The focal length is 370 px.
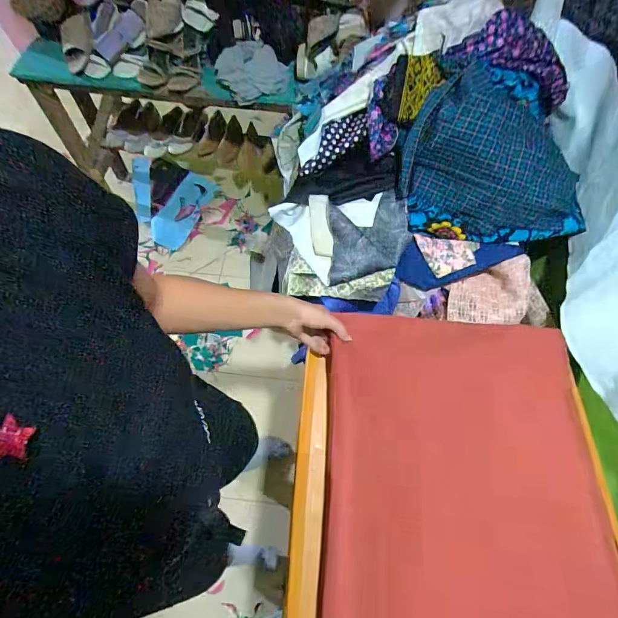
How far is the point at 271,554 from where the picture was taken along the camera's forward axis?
3.594ft

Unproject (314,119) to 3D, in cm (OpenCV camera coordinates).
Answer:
(1.3, -49.1, 95.4)

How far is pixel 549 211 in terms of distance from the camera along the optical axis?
2.638 feet

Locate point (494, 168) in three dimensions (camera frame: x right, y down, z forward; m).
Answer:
(0.383, -0.290, 0.760)

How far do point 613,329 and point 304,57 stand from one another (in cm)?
108.1

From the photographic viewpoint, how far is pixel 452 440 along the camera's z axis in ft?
2.365

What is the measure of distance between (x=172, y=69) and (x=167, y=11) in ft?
0.521

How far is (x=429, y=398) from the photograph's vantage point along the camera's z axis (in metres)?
0.734

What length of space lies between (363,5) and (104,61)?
2.595 feet

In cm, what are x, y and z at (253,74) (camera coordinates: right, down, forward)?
(-16.4, -69.7, 109.2)

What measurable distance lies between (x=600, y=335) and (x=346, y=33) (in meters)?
1.055

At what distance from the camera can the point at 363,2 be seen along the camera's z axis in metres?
1.029

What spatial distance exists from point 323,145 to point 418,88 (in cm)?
22.9

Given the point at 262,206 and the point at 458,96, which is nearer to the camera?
the point at 458,96

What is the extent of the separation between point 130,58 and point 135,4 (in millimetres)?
143

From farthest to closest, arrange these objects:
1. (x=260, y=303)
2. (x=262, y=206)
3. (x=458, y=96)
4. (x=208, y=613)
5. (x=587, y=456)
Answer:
(x=262, y=206) → (x=208, y=613) → (x=458, y=96) → (x=587, y=456) → (x=260, y=303)

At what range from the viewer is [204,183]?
68.02 inches

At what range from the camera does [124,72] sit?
113.0cm

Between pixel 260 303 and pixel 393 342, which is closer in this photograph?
pixel 260 303

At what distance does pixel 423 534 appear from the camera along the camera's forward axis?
27.39 inches

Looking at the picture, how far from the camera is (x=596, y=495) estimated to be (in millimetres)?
631

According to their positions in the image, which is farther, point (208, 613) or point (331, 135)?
point (208, 613)

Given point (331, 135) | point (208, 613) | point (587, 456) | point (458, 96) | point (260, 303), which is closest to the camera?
point (260, 303)
